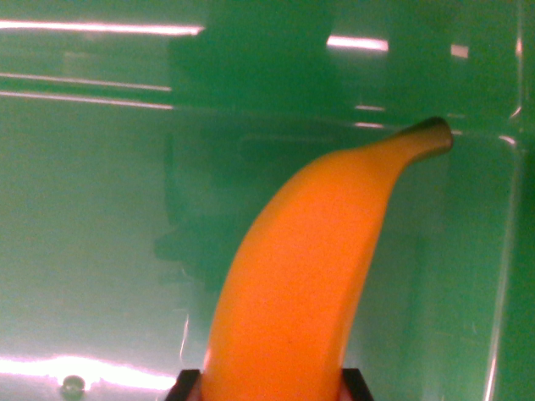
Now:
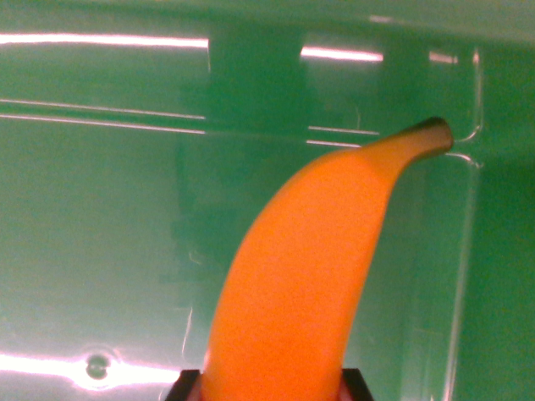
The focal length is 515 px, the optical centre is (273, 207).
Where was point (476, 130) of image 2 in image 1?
[520, 107]
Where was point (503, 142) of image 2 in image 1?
out of view
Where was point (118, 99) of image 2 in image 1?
[94, 69]
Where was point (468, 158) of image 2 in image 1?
[512, 141]
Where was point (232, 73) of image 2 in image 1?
[230, 38]
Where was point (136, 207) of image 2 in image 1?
[117, 199]
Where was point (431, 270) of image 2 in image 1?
[466, 273]
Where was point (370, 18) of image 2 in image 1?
out of view
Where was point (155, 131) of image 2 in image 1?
[139, 108]
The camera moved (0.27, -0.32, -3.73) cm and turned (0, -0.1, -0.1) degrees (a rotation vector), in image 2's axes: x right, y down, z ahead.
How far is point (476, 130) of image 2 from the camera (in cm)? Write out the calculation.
Match in image 1: (520, 107)
Lens distortion: small
Corrected for the turn = (520, 107) rotated by (0, 0.1, 0.1) degrees = (521, 107)
Shift in x = 521 - 476 = 45 px
Pixels from centre = 521 - 273 = 248 px
Depth = (focal length × move right - pixels from centre × move ahead) / shift = (515 × 0.27 - 248 × (-3.73)) / 45 = (139.05 - (-925.04)) / 45 = 1064.09 / 45 = 23.6 cm
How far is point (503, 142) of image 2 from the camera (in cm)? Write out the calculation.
Match in image 1: out of view, so can't triangulate
Depth by eye ≈ 23.6 cm
